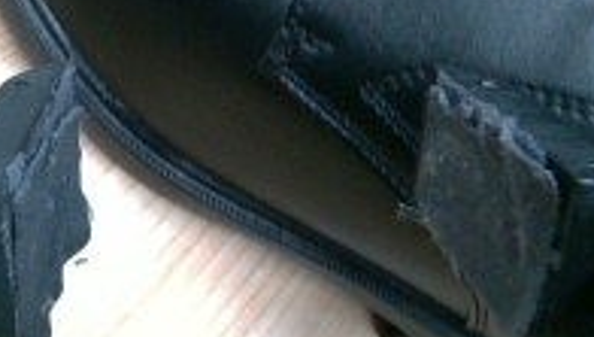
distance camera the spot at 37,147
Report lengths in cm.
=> Around 8.1 centimetres.
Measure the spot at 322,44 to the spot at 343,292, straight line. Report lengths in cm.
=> Somewhere around 8.3 centimetres.
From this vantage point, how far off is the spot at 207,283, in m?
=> Depth: 0.170 metres.
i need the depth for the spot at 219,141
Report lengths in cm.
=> Depth: 15.0 centimetres.
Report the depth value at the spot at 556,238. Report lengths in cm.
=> Its depth is about 7.9 centimetres.
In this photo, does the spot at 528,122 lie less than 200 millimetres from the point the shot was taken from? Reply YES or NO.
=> YES
